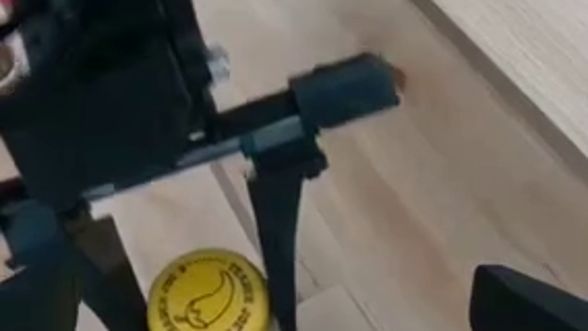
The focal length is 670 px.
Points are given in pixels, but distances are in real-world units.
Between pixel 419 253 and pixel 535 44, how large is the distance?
0.499 ft

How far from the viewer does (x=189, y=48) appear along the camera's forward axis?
0.225 metres

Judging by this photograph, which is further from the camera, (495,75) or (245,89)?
(245,89)

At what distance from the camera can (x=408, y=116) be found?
1.416 feet

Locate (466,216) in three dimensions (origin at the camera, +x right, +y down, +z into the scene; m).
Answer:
(0.095, 0.029, 0.389)

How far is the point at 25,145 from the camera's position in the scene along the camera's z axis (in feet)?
0.594

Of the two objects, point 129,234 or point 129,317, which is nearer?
point 129,317

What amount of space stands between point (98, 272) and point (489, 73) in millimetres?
167

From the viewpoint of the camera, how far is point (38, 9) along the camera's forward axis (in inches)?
8.33

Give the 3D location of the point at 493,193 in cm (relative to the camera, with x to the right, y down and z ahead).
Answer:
(11.2, 1.6, 39.6)

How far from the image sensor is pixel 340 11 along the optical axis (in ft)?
1.610

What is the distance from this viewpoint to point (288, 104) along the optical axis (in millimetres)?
241

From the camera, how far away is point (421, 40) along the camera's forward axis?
46.7cm

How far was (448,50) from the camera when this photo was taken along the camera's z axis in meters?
0.459

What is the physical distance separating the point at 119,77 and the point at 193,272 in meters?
0.107

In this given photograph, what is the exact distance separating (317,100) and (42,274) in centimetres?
15.0

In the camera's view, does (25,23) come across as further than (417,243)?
No

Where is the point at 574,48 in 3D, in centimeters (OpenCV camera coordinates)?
(10.2, -4.3, 25.9)

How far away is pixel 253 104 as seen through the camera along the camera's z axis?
246mm

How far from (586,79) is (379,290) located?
0.164m

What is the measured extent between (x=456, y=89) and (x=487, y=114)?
2.6 cm

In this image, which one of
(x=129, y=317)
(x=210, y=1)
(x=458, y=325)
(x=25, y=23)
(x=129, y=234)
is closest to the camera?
(x=25, y=23)

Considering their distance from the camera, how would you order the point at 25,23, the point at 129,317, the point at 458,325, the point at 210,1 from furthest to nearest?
the point at 210,1, the point at 458,325, the point at 129,317, the point at 25,23
